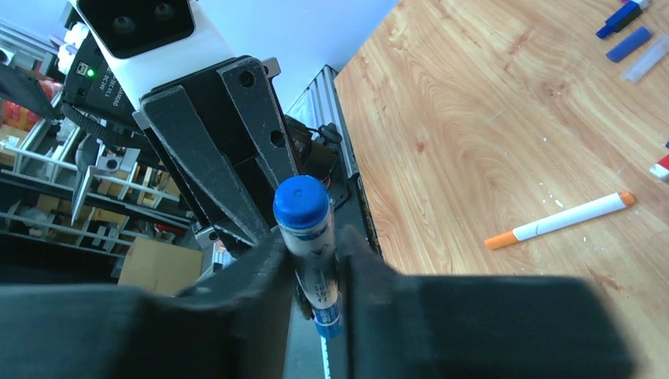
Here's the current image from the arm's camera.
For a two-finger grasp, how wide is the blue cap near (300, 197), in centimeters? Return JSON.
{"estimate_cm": 1.4}

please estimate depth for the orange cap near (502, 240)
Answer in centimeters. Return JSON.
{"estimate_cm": 32.9}

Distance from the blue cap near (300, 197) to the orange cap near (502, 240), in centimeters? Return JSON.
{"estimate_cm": 30.1}

